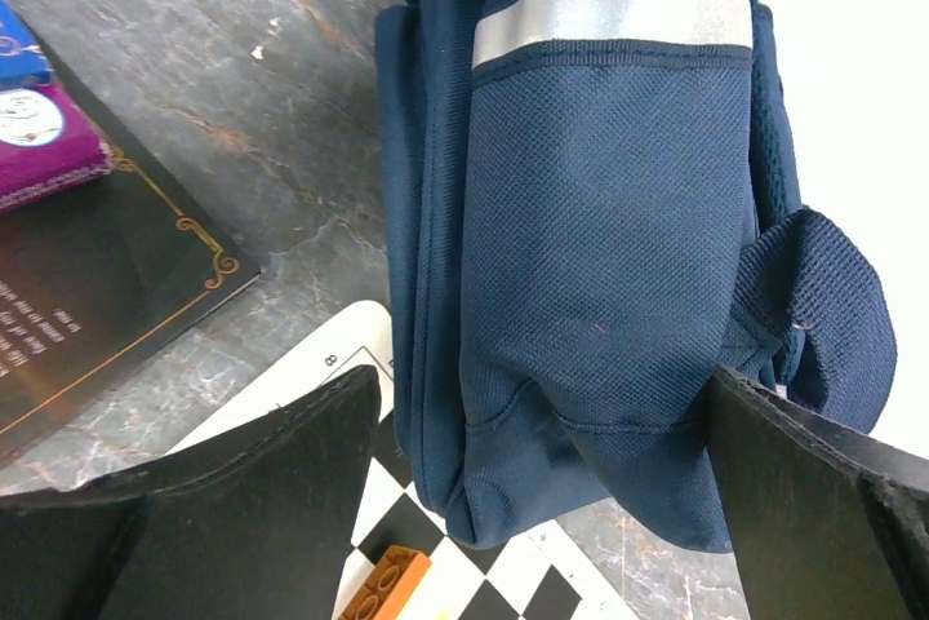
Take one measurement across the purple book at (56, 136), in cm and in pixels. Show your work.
Actual size ≈ 3.9 cm
Edge pixels: (56, 87), (56, 191)
Size in pixels = 191 − 87 = 104 px
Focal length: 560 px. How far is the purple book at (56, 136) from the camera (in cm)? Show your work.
Distance from the camera = focal length × actual size ÷ size in pixels = 560 × 3.9 ÷ 104 = 21.0 cm
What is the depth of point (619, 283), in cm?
12.9
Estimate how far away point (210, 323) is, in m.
0.259
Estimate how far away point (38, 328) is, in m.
0.210
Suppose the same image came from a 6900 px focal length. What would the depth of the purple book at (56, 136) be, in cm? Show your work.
Distance from the camera = focal length × actual size ÷ size in pixels = 6900 × 3.9 ÷ 104 = 258.8 cm
